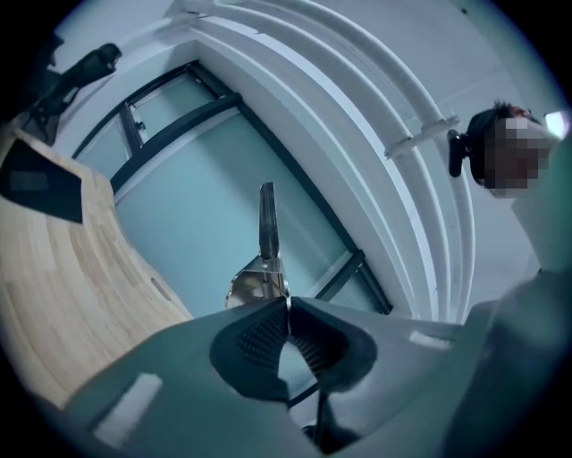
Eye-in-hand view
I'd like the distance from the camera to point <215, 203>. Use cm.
Approx. 85.8 centimeters
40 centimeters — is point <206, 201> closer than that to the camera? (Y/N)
N
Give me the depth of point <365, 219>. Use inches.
Approx. 33.5 inches
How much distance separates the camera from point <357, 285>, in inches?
Approx. 44.5 inches
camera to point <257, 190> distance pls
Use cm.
Approx. 94.2 centimeters
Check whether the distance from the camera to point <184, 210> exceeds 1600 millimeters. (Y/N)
N
